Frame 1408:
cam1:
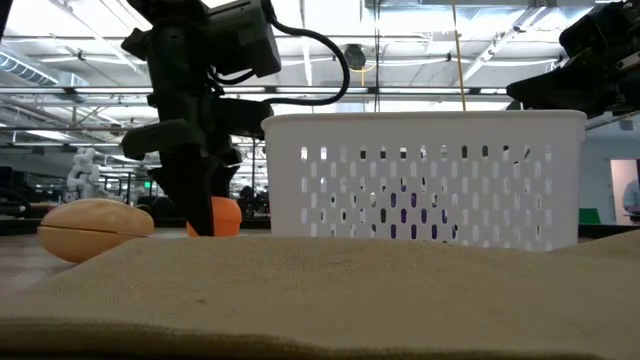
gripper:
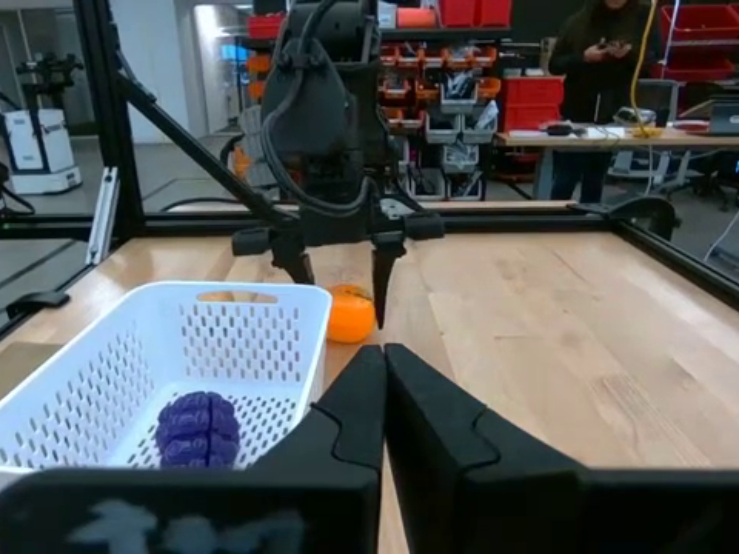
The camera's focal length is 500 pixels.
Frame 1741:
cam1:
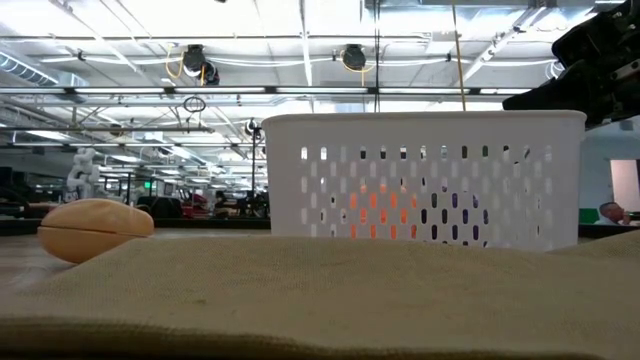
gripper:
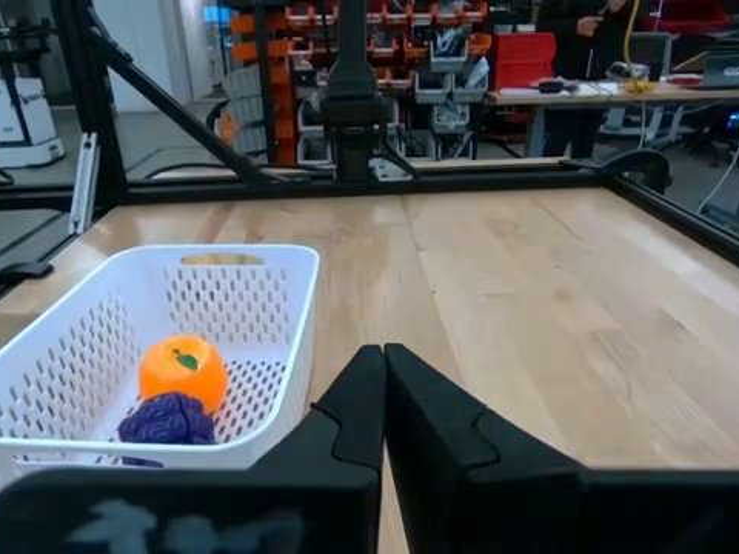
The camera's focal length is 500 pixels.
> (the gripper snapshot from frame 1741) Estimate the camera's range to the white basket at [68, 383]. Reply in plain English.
1 foot, roughly.
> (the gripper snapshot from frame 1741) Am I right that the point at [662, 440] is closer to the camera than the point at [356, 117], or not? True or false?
True.
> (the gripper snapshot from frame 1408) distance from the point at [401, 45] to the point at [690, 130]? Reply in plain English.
Roughly 4 feet in a straight line.
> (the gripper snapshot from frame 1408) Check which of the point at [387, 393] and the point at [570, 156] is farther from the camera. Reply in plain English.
The point at [570, 156] is farther.
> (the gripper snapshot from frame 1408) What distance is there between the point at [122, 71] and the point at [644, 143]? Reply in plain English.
7 feet
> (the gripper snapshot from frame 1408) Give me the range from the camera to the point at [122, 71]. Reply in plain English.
Roughly 2 feet.
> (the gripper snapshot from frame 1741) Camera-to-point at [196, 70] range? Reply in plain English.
15 feet.
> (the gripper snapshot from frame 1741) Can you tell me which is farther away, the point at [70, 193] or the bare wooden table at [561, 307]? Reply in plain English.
The point at [70, 193] is the more distant one.
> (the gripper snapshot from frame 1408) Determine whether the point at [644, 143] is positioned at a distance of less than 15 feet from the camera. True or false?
True.
